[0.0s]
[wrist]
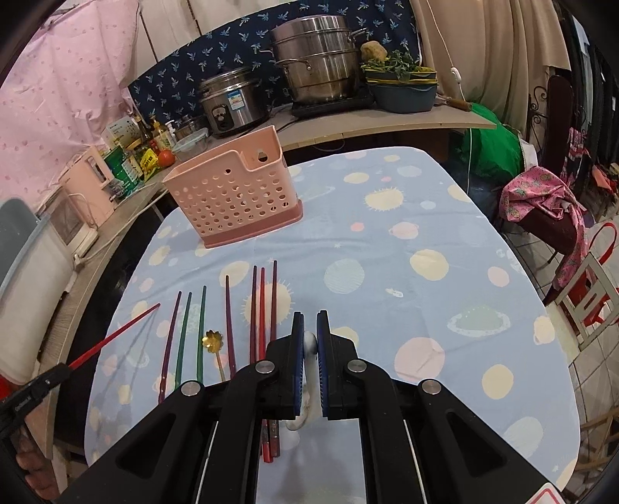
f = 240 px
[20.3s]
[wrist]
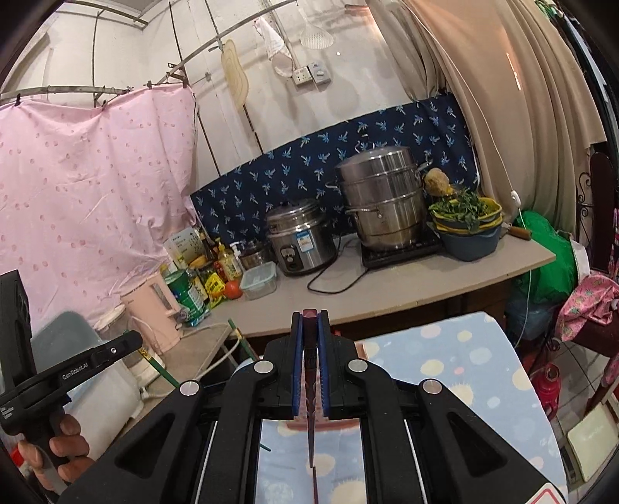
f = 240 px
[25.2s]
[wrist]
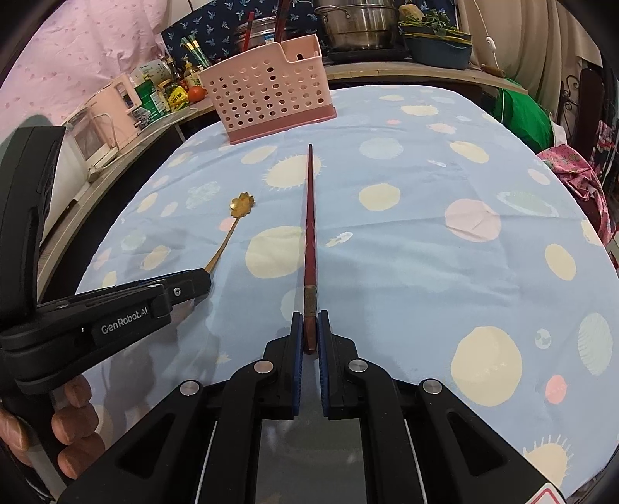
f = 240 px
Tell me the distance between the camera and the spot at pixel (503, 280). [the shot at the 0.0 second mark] 213 mm
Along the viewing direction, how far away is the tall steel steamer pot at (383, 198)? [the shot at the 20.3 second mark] 684 mm
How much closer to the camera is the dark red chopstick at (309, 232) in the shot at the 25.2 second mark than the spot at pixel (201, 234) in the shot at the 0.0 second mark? 211 mm
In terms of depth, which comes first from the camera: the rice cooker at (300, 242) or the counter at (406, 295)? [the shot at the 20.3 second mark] The counter
